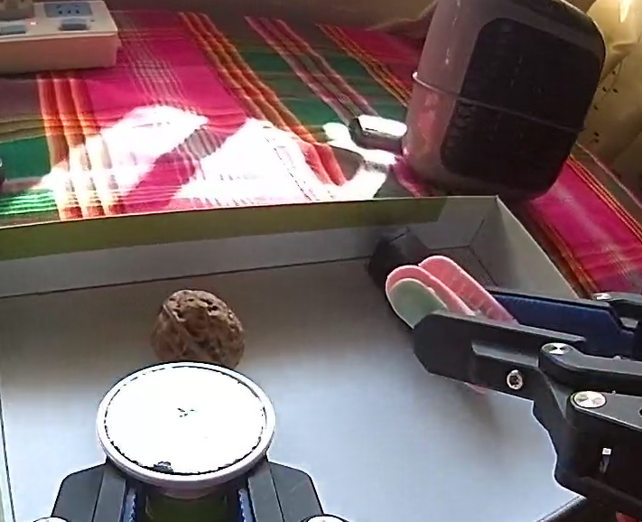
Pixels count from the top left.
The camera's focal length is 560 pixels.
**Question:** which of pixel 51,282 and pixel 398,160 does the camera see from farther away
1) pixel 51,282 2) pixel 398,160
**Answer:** 2

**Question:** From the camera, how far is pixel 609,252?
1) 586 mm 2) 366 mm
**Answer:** 2

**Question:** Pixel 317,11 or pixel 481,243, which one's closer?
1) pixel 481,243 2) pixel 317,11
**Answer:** 1

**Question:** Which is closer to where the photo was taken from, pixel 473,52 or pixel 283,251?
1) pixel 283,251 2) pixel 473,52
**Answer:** 1

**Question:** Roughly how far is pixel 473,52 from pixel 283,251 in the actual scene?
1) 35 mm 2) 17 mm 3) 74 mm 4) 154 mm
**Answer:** 4

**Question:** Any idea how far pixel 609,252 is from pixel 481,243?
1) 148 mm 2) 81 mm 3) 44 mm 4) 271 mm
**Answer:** 1

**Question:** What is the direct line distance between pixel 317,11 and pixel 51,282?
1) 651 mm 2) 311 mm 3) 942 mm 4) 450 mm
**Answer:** 4

